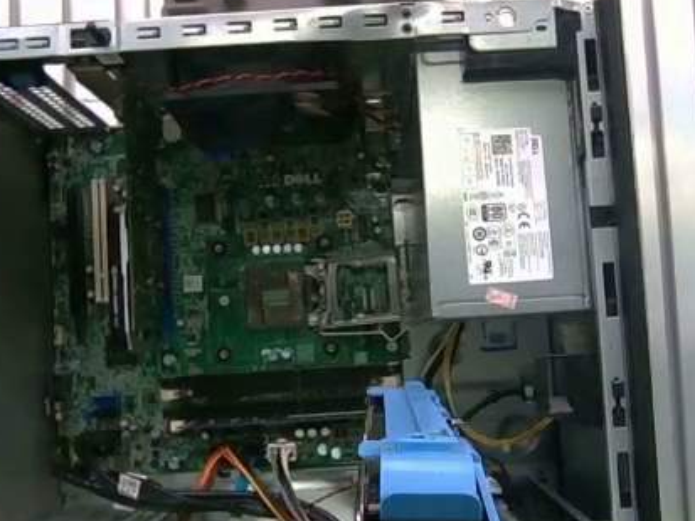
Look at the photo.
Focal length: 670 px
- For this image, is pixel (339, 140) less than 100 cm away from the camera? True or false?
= True.
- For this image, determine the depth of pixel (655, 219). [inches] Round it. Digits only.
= 19
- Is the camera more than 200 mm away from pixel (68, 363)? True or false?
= True.
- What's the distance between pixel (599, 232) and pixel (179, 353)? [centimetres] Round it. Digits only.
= 29
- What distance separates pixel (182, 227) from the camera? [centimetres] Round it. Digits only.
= 48
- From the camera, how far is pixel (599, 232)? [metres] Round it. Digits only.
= 0.32
